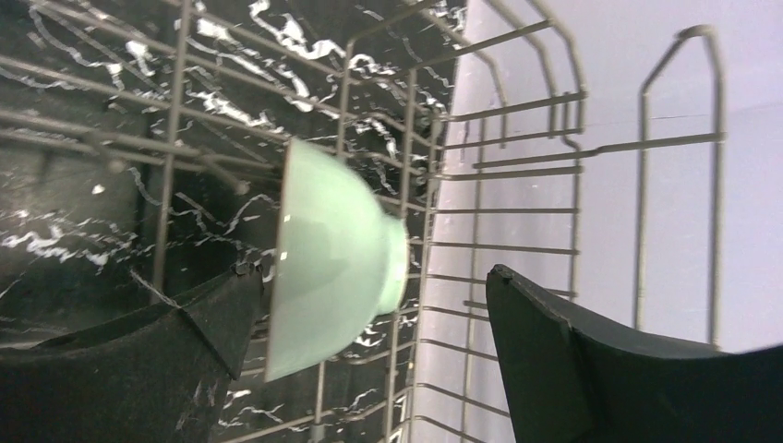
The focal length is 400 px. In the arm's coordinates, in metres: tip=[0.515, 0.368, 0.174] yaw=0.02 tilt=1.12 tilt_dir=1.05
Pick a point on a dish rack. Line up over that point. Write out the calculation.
Dish rack: pixel (118, 148)
Where the gripper would land: (327, 268)
Gap right in the picture ~ -0.044 m
Gap up in the picture ~ 0.062 m
Picture right, in the arm's axes = (cos(yaw), sin(yaw)) = (cos(0.02), sin(0.02)) = (1.000, 0.020)
Picture up, in the arm's axes = (-sin(yaw), cos(yaw)) = (-0.020, 1.000)
Move = gap right * picture right + gap up * picture up = -0.044 * (1.000, 0.020) + 0.062 * (-0.020, 1.000) = (-0.045, 0.061) m
New position = tip + move = (0.515, 0.368) + (-0.045, 0.061) = (0.470, 0.429) m
Distance to move = sqrt((-0.045)**2 + 0.061**2) = 0.076 m
Lined up before the move (within 0.02 m)? 0.076 >= 0.02, so no
